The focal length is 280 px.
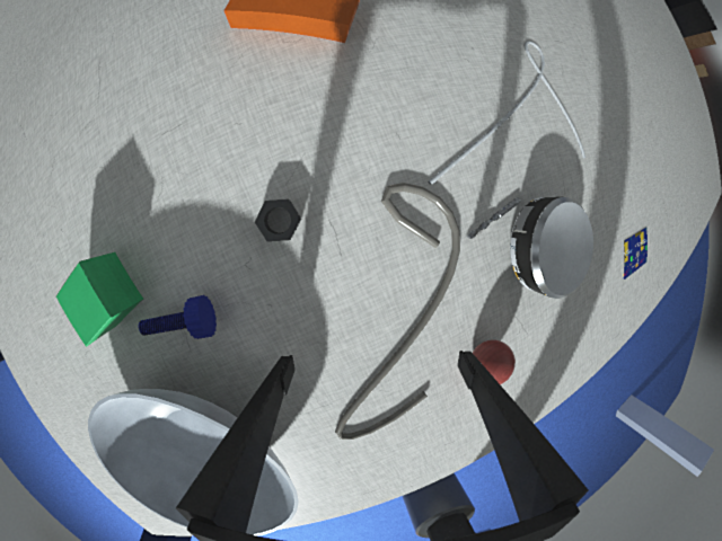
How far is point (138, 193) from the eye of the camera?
157 millimetres

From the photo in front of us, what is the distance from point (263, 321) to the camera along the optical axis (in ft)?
0.628

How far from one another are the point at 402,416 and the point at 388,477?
9.2 cm

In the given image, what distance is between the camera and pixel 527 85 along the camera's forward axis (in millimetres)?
189

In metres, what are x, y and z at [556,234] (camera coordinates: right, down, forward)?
(0.151, -0.027, 0.181)

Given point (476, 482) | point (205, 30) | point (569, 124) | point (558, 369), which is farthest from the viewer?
point (476, 482)

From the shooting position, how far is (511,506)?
1489 mm

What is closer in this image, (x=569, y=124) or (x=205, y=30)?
(x=205, y=30)

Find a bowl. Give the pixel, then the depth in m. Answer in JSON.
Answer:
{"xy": [176, 453], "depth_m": 0.196}

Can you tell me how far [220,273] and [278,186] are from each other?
0.235 ft

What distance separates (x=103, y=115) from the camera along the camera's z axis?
135mm

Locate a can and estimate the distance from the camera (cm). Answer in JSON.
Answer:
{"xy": [552, 246], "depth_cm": 18.2}

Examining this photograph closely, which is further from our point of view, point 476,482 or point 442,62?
point 476,482

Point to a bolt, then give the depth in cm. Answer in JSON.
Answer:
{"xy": [194, 317], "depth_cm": 15.6}

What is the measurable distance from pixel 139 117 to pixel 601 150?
44.6 cm

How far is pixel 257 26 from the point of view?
143 mm

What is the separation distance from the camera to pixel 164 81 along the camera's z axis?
14.2 centimetres

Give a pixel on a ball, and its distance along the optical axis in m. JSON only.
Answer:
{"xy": [496, 358], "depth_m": 0.193}

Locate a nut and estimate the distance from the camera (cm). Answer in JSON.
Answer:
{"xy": [263, 220], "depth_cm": 16.6}

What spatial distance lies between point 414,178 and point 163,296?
0.671 feet

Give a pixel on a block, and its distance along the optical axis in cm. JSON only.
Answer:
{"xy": [97, 296], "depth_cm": 12.4}

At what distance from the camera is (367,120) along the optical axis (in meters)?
0.176

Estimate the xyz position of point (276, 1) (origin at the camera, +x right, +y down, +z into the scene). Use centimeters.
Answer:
(-5.8, -18.5, 12.5)
